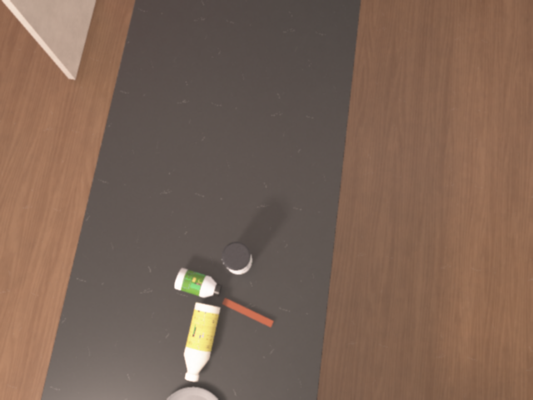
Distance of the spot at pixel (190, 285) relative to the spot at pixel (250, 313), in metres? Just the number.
0.16
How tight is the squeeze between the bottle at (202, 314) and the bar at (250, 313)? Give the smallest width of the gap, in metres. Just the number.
0.01
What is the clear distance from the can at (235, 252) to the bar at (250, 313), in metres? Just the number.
0.06
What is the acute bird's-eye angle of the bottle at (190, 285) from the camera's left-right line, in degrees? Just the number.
17
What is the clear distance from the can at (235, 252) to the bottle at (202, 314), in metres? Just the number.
0.09
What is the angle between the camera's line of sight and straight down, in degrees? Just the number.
13
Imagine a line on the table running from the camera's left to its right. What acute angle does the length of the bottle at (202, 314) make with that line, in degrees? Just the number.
79
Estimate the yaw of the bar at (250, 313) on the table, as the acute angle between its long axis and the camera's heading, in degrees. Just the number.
67
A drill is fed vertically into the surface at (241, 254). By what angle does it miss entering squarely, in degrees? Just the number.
0
